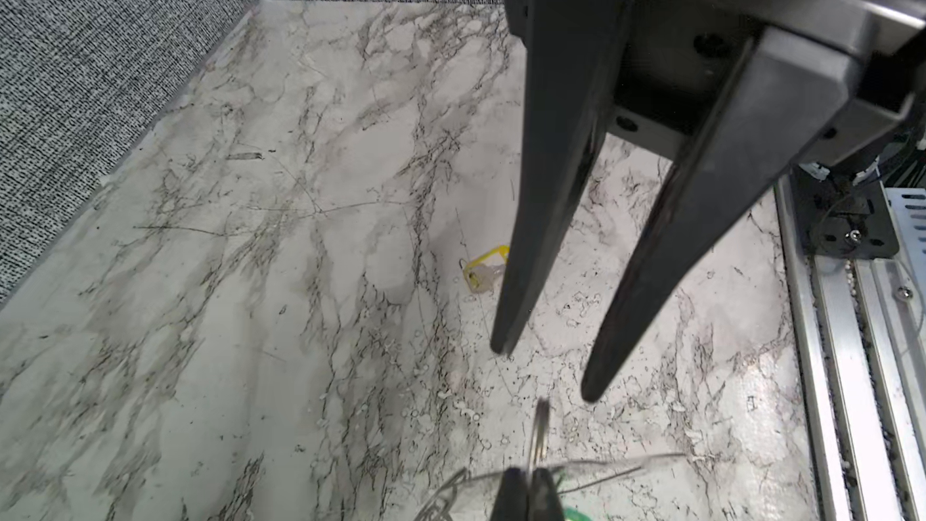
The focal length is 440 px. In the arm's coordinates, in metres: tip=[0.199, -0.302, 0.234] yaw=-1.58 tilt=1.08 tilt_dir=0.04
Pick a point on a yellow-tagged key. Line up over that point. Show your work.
Yellow-tagged key: at (486, 269)
Spot straight below the gripper: (519, 497)
Error right in the picture ≈ -0.050 m
Error up in the picture ≈ 0.193 m
Picture right, in the arm's axes = (cos(yaw), sin(yaw)) = (cos(-1.58), sin(-1.58)) = (-0.009, -1.000)
Picture up, in the arm's axes = (-sin(yaw), cos(yaw)) = (1.000, -0.009)
Move = error right * picture right + error up * picture up = -0.050 * (-0.009, -1.000) + 0.193 * (1.000, -0.009) = (0.193, 0.048) m
Target = tip + move = (0.199, -0.302) + (0.193, 0.048) = (0.392, -0.254) m
Distance to move = sqrt(0.193^2 + 0.048^2) = 0.199 m
Lined up before the move (within 0.02 m)? 0.199 >= 0.02, so no
